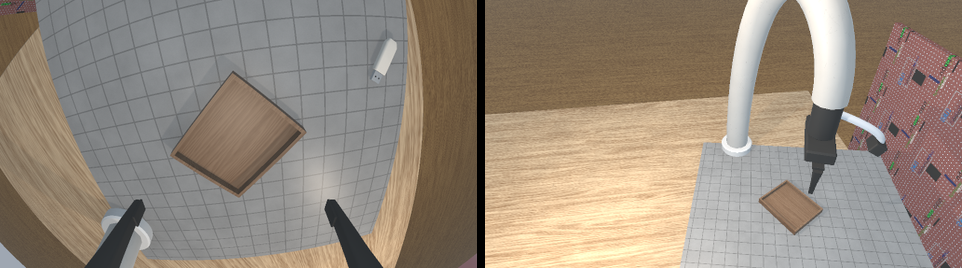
### what depth is the USB stick at (383,59) at
[A] 100 millimeters [B] 197 millimeters [C] 50 millimeters
[B]

### Is pixel (160,243) farther from the camera than the tray at (237,136), or is it the other way around?
[A] pixel (160,243) [B] the tray at (237,136)
[A]

### quick q: pixel (380,253) farther from cam than pixel (214,39)?
[A] Yes [B] No
[A]

### how far between the USB stick at (383,59) and the tray at (237,136)
[A] 104 millimeters [B] 183 millimeters
[B]

### Estimate the camera's range to pixel (160,98).
[A] 480 millimeters [B] 2127 millimeters [C] 1010 millimeters [D] 228 millimeters
[D]

